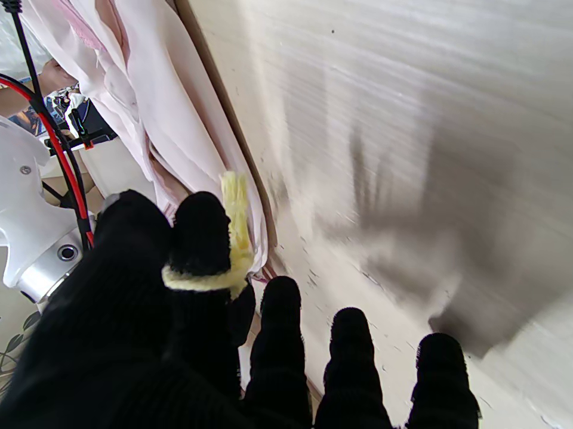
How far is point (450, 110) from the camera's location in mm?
90

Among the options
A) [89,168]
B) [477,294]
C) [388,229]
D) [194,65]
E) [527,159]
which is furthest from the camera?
[89,168]

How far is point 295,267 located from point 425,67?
8.82 inches

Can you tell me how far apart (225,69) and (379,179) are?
12.3 centimetres

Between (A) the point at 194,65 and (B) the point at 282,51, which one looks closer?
(B) the point at 282,51

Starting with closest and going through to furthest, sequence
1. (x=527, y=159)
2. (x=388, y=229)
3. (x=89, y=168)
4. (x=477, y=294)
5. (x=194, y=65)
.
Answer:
1. (x=527, y=159)
2. (x=477, y=294)
3. (x=388, y=229)
4. (x=194, y=65)
5. (x=89, y=168)

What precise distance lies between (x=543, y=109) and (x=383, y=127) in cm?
4.9

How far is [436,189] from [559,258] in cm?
3.8

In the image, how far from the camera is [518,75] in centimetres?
7.2

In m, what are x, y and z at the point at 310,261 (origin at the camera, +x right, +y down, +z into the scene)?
(0.019, 0.037, 0.251)

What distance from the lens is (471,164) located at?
9.3 centimetres

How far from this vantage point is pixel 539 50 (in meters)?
0.067

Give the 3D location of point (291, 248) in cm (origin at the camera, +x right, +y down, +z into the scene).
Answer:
(0.4, 2.8, 27.4)

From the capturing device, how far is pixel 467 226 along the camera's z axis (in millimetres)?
106

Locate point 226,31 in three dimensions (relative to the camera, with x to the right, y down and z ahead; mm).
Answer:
(-31, -95, 171)

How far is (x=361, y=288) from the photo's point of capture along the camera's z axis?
198 millimetres

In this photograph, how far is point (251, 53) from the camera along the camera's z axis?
161mm

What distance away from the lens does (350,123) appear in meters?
0.128

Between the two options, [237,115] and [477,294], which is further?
[237,115]

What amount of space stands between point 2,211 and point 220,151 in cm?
14.8

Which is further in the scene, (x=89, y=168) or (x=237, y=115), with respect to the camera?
(x=89, y=168)

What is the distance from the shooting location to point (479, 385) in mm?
146

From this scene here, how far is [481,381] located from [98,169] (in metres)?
1.006
